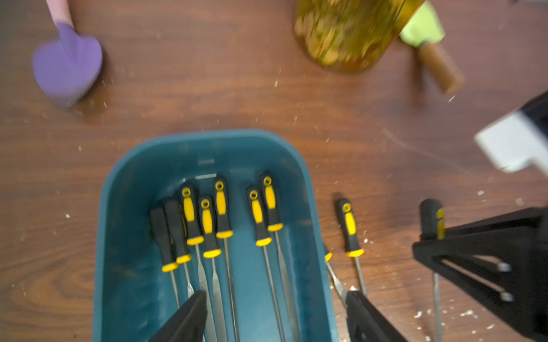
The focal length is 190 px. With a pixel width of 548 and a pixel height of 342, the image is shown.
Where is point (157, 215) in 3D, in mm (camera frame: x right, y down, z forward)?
(-115, 28, 190)

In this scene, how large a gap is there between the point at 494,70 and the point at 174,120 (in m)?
0.496

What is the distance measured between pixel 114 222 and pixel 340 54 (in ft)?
0.995

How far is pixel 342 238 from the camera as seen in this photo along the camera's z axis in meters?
0.225

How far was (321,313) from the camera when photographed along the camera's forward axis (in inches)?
6.14

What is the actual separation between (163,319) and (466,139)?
434mm

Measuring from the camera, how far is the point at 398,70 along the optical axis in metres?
0.289

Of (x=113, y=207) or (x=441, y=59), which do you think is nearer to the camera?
(x=113, y=207)

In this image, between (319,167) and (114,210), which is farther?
(319,167)

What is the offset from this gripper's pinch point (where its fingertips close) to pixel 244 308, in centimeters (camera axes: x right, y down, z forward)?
(-3.0, 6.7, 10.2)

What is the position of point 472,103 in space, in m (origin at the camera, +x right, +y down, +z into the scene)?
(0.301, -0.117, 0.292)

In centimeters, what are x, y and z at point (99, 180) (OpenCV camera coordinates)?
(-19.2, -0.5, 21.0)

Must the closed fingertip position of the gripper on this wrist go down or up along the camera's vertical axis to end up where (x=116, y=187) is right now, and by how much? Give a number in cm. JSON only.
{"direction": "up", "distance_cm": 4.9}

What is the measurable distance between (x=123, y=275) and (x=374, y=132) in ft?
1.007

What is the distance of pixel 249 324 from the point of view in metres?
0.194

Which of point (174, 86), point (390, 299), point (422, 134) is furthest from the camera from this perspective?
point (422, 134)

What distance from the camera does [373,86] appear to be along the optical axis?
0.911ft

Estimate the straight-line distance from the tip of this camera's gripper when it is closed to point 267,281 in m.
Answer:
0.119

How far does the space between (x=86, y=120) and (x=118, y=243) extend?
16.6 cm

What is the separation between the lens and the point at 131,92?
237mm

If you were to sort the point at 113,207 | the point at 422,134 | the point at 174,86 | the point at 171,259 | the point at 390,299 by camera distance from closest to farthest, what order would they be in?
the point at 113,207
the point at 171,259
the point at 390,299
the point at 174,86
the point at 422,134

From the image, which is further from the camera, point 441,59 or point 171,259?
point 441,59

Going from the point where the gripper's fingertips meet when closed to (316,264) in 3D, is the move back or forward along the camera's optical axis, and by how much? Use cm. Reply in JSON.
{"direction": "forward", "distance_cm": 6.2}

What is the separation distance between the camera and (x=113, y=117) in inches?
8.97

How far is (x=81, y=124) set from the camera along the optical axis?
0.222 m

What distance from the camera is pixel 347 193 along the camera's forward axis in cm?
23.8

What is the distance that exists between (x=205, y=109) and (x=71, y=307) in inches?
9.20
